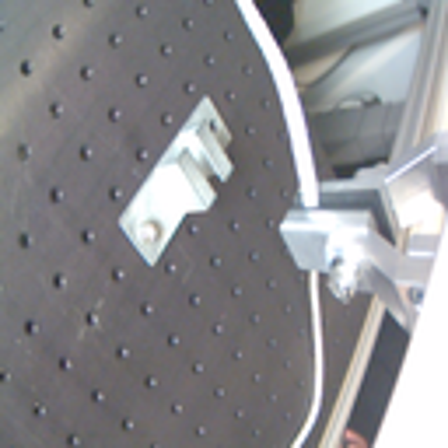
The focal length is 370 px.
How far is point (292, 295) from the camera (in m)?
0.302
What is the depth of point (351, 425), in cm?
38.0
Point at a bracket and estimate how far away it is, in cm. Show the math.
Location: (180, 180)
Endpoints: (155, 165), (212, 205)
Size in pixels = √((212 − 155)² + (205 − 165)²) = 70 px
Physical size ≈ 4.0 cm
Distance = focal length × physical size ÷ size in pixels = 370 × 4.0 ÷ 70 = 21.1 cm
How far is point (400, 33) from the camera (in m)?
0.820
